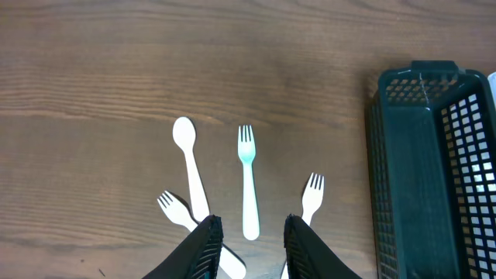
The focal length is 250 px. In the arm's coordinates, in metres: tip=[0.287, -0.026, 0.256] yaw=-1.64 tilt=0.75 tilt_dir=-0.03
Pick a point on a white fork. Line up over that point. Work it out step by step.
White fork: pixel (174, 209)
Going straight down, the gripper lands at: (254, 219)
Offset right in the image: about -0.113 m
Offset up in the image: about 0.011 m
Image right, in the arm's axes = (cos(yaw), sin(yaw)) = (cos(-1.64), sin(-1.64)) = (-0.069, -0.998)
Image up, in the arm's axes = (-sin(yaw), cos(yaw)) = (0.998, -0.069)
Move = offset right * image right + offset up * image up = -0.113 * (-0.069, -0.998) + 0.011 * (0.998, -0.069) = (0.019, 0.112) m
New position = tip + move = (0.287, -0.026) + (0.019, 0.112) = (0.306, 0.086) m
Distance to move = sqrt(0.019^2 + 0.112^2) = 0.114 m
Lined up before moving (within 0.02 m)? 0.114 >= 0.02, so no
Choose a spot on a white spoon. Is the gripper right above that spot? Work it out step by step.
White spoon: pixel (183, 130)
Going straight down, the gripper lands at: (254, 219)
Offset right in the image: about -0.111 m
Offset up in the image: about 0.129 m
Image right, in the arm's axes = (cos(yaw), sin(yaw)) = (cos(-1.64), sin(-1.64)) = (-0.069, -0.998)
Image up, in the arm's axes = (-sin(yaw), cos(yaw)) = (0.998, -0.069)
Move = offset right * image right + offset up * image up = -0.111 * (-0.069, -0.998) + 0.129 * (0.998, -0.069) = (0.136, 0.102) m
New position = tip + move = (0.287, -0.026) + (0.136, 0.102) = (0.423, 0.076) m
Distance to move = sqrt(0.136^2 + 0.102^2) = 0.170 m
Lined up (within 0.02 m)? 0.170 >= 0.02, so no
